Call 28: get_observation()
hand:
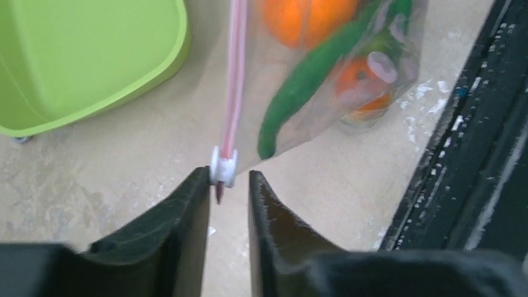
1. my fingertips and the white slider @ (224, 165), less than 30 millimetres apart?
Yep
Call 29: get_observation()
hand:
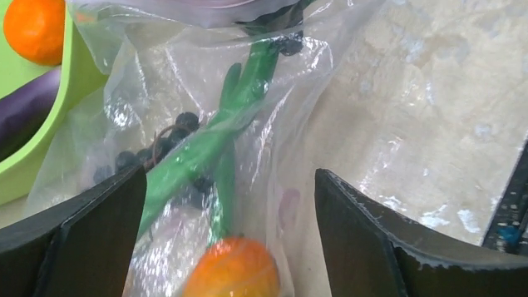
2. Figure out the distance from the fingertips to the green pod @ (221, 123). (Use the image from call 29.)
About 71 millimetres
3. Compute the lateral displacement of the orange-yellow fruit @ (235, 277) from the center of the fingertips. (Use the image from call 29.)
1 millimetre to the right
